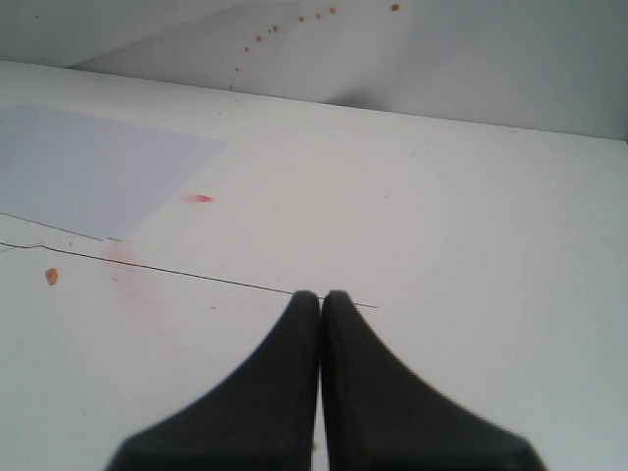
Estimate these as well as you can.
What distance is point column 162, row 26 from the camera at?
69.5cm
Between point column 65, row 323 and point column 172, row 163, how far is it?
24.0cm
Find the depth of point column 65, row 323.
34.8cm
